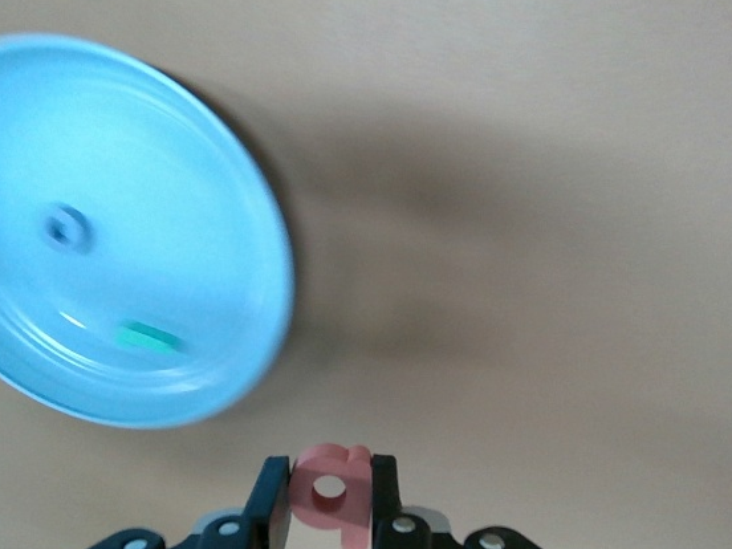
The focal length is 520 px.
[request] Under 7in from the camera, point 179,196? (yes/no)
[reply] No.
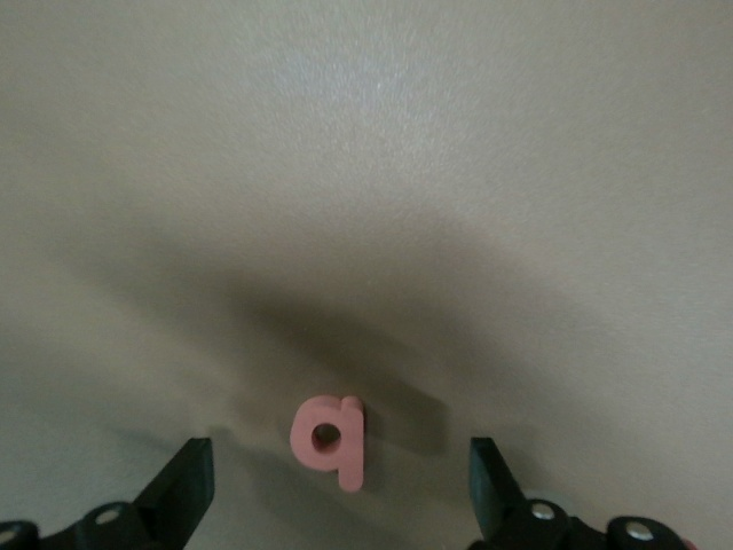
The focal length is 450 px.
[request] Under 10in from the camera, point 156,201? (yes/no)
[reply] Yes.
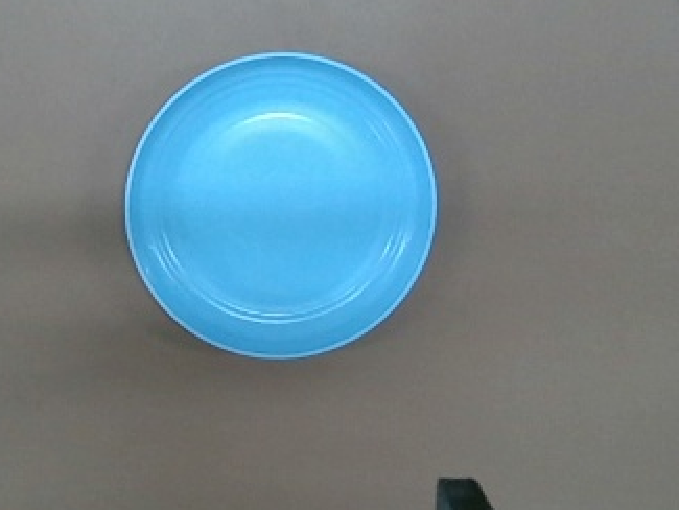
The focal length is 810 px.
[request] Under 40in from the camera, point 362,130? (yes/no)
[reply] Yes.
